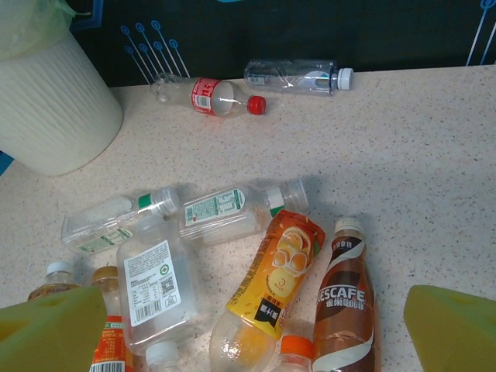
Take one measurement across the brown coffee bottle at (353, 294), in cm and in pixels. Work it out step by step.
True span ≈ 5.1 cm
Edge pixels: (318, 294), (375, 294)
Apparent span = 375 - 318 = 57 px
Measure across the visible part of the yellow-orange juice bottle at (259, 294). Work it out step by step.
True span ≈ 5.3 cm
Edge pixels: (240, 285), (289, 309)
Apparent span = √((289 - 240)² + (309 - 285)²) = 55 px
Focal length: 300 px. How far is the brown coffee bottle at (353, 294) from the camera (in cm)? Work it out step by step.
Depth = focal length · true span / apparent span = 300 · 5.1 / 57 = 26.8 cm
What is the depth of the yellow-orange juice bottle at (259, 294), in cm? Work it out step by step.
Depth = focal length · true span / apparent span = 300 · 5.3 / 55 = 28.9 cm
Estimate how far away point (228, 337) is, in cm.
28.6
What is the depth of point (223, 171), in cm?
47.6
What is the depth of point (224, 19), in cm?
51.6
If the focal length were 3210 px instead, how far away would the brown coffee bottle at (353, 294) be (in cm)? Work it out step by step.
Depth = focal length · true span / apparent span = 3210 · 5.1 / 57 = 287.2 cm
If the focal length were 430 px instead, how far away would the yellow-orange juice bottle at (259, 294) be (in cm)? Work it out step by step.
Depth = focal length · true span / apparent span = 430 · 5.3 / 55 = 41.4 cm
